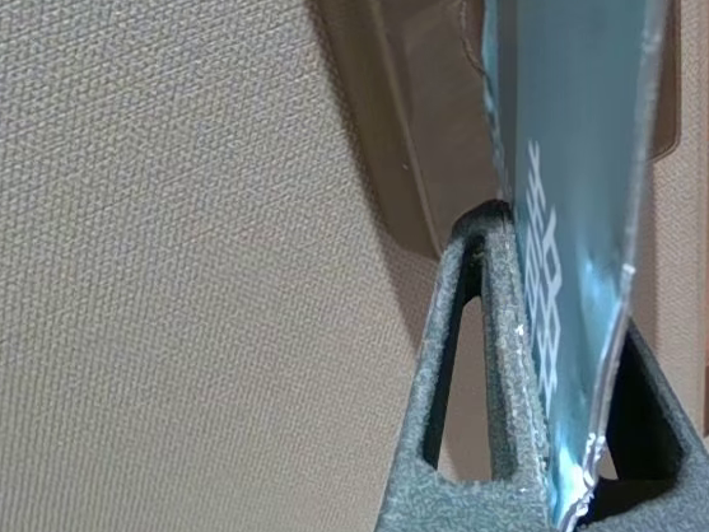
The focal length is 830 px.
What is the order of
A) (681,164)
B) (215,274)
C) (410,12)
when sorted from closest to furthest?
(410,12)
(215,274)
(681,164)

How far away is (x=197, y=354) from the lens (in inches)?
8.01

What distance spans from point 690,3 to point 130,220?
0.482 feet

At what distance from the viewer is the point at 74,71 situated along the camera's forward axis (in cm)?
16.0

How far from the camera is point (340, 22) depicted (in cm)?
17.4

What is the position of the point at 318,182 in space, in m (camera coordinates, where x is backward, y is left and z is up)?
(-0.193, 0.008, 0.019)

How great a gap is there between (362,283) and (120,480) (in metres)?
0.077

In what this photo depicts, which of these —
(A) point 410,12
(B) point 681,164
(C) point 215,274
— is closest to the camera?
(A) point 410,12

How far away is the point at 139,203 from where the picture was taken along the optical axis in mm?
178

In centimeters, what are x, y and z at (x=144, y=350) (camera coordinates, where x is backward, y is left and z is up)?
(-19.7, 4.8, -1.9)

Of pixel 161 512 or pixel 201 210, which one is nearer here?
pixel 201 210

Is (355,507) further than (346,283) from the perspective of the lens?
Yes

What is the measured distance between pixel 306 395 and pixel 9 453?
0.233 feet

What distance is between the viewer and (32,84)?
0.159 meters

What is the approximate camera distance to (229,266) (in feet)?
0.639

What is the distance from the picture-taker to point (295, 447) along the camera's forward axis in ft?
0.761

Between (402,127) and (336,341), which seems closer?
(402,127)

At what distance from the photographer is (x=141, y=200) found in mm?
178

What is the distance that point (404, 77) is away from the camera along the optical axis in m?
0.175

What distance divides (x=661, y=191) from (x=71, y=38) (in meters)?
0.166

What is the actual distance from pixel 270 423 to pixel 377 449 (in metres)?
0.040

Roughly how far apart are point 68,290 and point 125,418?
0.126ft

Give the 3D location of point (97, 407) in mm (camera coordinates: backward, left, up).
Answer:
(-200, 59, -33)
